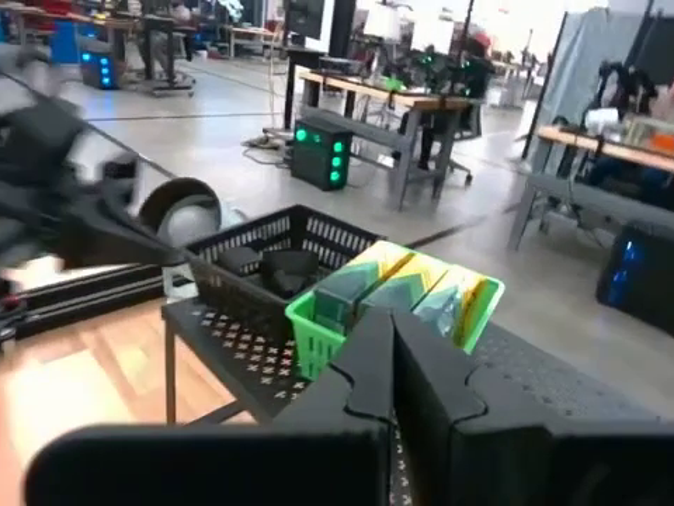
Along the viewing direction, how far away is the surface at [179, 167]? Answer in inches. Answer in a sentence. The depth of the surface at [179, 167] is 139.3 inches.
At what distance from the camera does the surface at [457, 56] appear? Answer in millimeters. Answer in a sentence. The camera sees the surface at [457, 56] at a depth of 3404 millimeters.
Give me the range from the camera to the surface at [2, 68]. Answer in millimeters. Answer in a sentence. Looking through the camera, the surface at [2, 68] is about 332 millimeters away.
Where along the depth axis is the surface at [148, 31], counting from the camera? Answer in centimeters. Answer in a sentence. Seen from the camera, the surface at [148, 31] lies at a depth of 553.3 centimeters.
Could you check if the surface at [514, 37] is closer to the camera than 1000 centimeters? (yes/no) yes
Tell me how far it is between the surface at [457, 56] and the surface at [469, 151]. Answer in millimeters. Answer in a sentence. Taking depth into account, the surface at [457, 56] and the surface at [469, 151] are 1904 millimeters apart.
